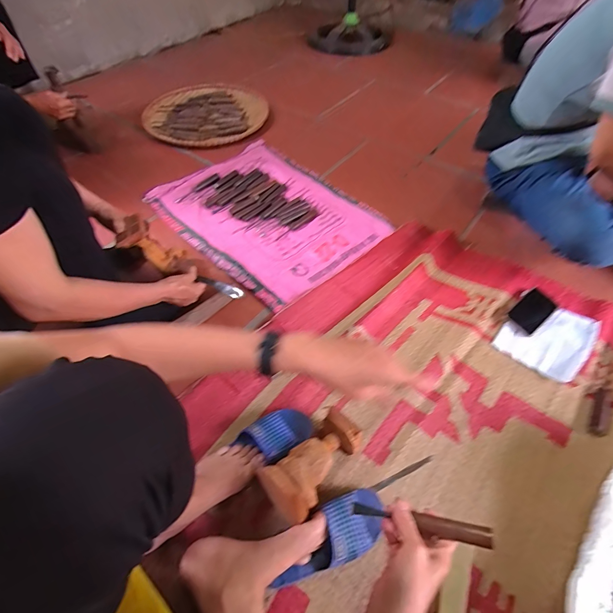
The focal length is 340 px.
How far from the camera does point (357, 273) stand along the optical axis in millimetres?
896

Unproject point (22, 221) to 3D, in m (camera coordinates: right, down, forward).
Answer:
(-0.373, -0.112, 0.443)

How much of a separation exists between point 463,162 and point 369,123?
536 mm

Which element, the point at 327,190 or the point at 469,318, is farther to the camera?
the point at 327,190

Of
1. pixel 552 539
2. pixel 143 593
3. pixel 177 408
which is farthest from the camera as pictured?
pixel 552 539

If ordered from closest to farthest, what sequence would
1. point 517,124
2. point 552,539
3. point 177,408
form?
point 177,408 → point 552,539 → point 517,124

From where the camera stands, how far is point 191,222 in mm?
1003

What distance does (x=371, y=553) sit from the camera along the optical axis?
0.547m

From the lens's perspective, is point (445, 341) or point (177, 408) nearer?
point (177, 408)

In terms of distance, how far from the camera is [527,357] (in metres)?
0.762

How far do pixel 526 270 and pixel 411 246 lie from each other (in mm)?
313

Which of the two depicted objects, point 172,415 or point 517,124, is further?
point 517,124

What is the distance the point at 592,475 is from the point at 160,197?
1.258m

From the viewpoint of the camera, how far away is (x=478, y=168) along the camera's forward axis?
1.191m

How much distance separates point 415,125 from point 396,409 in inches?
54.94

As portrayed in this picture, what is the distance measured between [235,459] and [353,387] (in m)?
0.339

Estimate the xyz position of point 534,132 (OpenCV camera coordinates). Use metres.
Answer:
(0.582, -0.444, 0.857)

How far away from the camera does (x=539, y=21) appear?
55.84 inches

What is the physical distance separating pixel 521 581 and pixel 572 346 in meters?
0.491

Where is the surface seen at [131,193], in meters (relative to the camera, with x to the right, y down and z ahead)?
(-0.539, -0.349, 1.037)

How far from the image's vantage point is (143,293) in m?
0.660

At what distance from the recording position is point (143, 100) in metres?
1.458

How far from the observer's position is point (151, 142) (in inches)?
48.67
